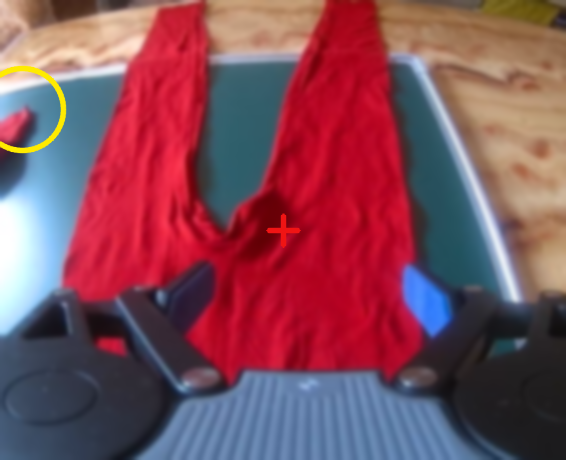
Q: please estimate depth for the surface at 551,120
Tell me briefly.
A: The surface at 551,120 sits about 41.2 cm away.
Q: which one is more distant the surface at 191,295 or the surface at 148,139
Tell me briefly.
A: The surface at 148,139 lies farther out.
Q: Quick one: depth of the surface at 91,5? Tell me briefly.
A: Close to 128.7 cm.
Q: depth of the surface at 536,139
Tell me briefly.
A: It's about 39.0 cm away.
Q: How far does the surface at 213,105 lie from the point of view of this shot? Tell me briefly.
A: About 41.1 cm from the camera.
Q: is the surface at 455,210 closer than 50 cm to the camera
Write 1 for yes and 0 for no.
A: 1
